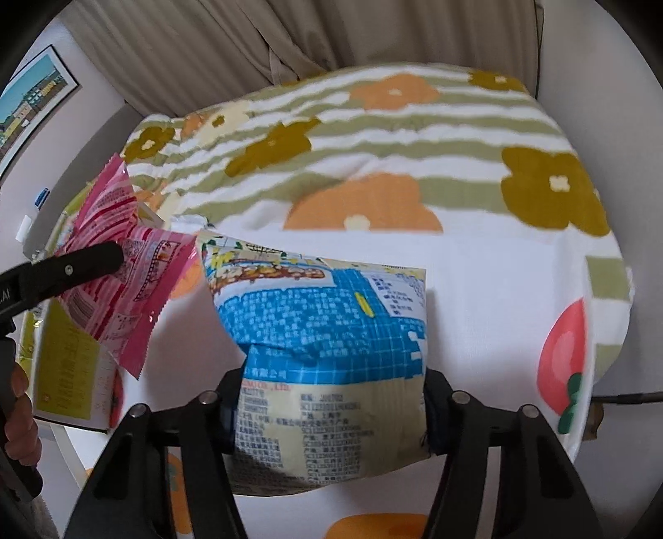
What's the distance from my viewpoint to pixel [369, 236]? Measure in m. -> 0.420 metres.
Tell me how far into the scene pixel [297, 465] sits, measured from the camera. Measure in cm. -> 6.7 centimetres.
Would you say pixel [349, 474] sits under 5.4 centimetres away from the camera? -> No.
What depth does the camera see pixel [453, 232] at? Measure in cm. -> 37.6 centimetres.
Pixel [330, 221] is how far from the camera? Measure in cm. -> 46.2 centimetres.
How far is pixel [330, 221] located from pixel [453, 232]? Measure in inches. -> 8.6 inches.
